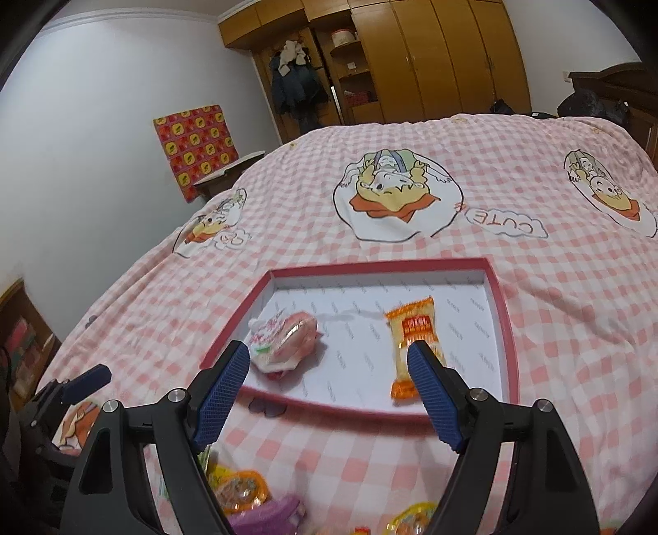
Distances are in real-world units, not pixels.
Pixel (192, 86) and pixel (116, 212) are 143 cm apart.
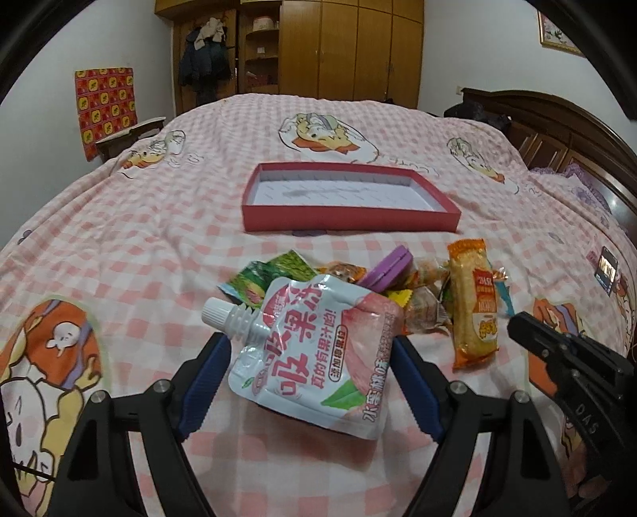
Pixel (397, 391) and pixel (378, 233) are 18 cm apart.
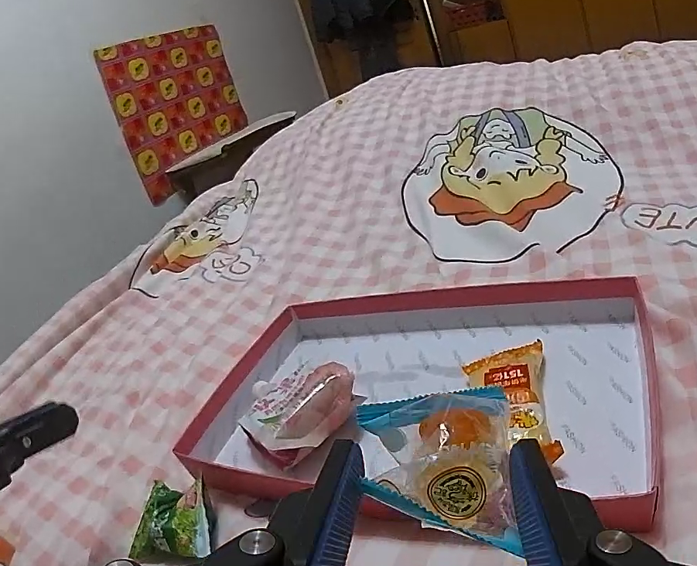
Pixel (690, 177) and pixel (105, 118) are 209 cm apart.
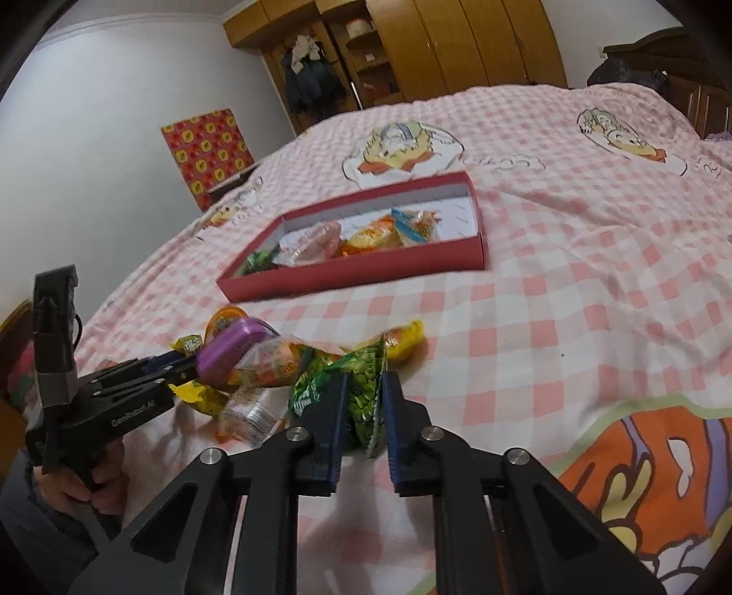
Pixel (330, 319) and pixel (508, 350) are 12 cm apart.
